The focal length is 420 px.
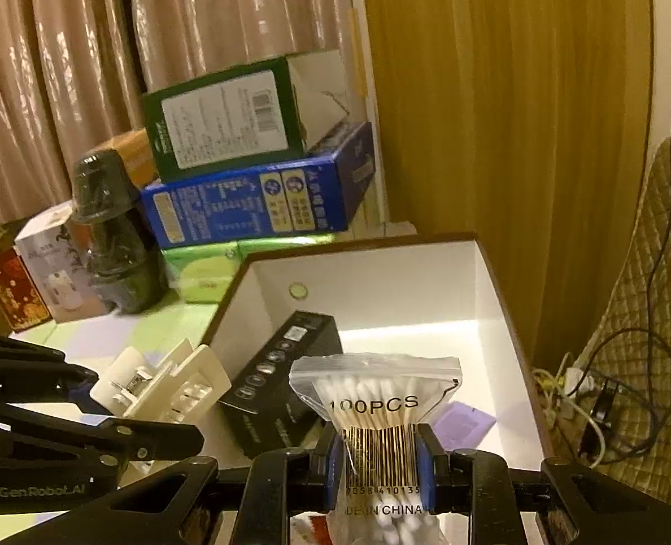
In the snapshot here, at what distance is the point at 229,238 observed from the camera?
538 mm

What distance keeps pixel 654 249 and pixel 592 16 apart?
0.41 m

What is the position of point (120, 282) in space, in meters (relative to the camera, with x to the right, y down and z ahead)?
(-0.322, 0.005, 0.577)

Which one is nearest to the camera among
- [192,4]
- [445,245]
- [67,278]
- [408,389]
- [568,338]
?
[408,389]

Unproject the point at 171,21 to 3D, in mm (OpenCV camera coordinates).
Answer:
(-608, -934, 1271)

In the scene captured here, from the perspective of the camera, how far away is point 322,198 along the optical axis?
1.574 feet

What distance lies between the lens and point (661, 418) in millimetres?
498

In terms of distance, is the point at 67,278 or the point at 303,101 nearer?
the point at 303,101

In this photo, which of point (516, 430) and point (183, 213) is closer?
point (516, 430)

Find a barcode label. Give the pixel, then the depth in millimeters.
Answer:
(379, 426), 126 millimeters

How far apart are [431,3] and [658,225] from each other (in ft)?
1.61

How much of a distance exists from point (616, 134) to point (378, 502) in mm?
768

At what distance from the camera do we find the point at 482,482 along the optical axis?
0.240 ft

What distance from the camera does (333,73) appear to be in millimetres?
586

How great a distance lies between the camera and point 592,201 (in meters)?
0.68

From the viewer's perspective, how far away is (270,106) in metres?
0.44

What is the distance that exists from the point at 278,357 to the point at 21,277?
581mm

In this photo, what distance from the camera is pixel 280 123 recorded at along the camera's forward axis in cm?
45.1
